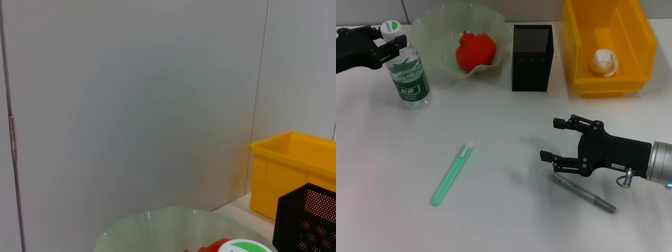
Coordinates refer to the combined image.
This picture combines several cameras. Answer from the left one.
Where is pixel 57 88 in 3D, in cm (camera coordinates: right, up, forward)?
(-10.6, 3.9, 32.1)

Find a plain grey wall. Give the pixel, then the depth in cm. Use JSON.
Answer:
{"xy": [131, 105], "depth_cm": 38.6}

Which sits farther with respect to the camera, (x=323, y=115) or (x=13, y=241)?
(x=323, y=115)

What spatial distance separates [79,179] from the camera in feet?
1.197

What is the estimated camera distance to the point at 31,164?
324 mm

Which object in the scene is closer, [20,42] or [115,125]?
[20,42]

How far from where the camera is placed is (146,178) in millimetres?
433

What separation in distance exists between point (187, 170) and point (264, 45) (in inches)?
9.72

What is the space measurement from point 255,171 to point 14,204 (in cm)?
36.3

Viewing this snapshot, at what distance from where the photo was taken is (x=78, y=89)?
336 millimetres

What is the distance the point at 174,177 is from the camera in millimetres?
469

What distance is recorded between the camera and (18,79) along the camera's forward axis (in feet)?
0.969

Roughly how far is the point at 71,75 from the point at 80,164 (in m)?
0.101

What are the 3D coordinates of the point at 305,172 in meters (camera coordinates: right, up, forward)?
(0.202, -0.065, 0.462)

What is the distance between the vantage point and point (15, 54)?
0.945 ft

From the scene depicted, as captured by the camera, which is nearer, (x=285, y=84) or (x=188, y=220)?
(x=188, y=220)

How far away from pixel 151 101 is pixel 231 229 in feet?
0.646

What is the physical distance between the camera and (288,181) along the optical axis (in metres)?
0.487
